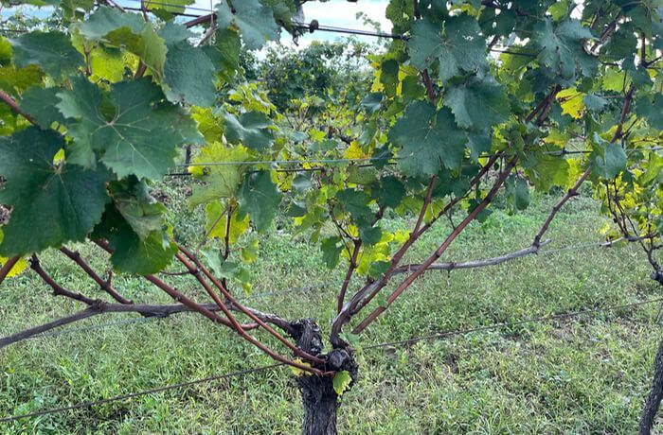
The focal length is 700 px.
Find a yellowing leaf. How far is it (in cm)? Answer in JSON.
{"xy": [221, 222], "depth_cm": 119.8}
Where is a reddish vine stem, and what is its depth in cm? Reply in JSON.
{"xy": [396, 259], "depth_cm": 130.6}
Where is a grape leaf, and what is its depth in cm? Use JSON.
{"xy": [124, 126], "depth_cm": 76.8}
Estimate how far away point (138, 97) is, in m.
0.777
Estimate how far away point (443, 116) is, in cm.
110.4
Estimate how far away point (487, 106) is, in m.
1.081
